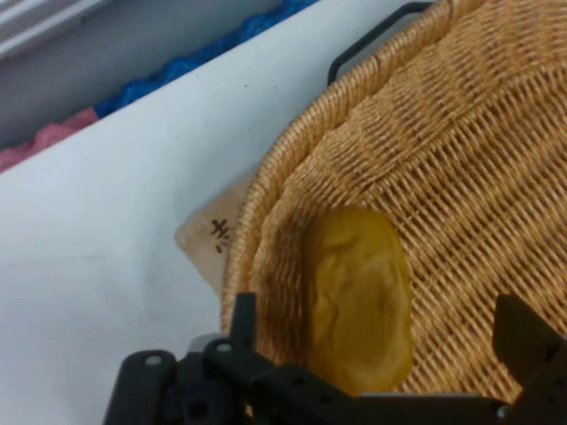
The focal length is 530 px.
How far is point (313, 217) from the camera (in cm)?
29.7
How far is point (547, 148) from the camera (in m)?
0.313
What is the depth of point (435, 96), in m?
0.305
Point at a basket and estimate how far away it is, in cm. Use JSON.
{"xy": [477, 133], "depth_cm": 31.3}
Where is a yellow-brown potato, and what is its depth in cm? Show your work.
Pixel: (358, 297)
Edge pixels: (305, 302), (409, 299)
Size in pixels = sqrt((409 - 305)^2 + (302 - 299)^2) = 104 px
Physical size ≈ 4.8 cm
Depth = focal length * physical size / size in pixels = 530 * 4.8 / 104 = 24.5 cm
